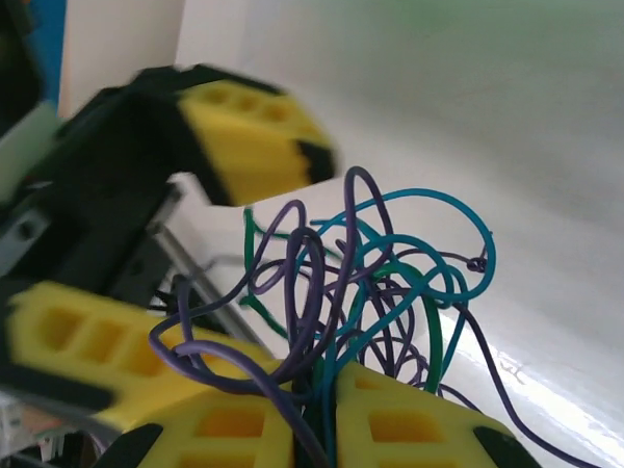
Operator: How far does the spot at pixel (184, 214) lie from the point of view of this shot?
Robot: 537 mm
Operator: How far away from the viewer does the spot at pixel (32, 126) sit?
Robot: 139 mm
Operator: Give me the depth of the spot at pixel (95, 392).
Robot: 91 mm
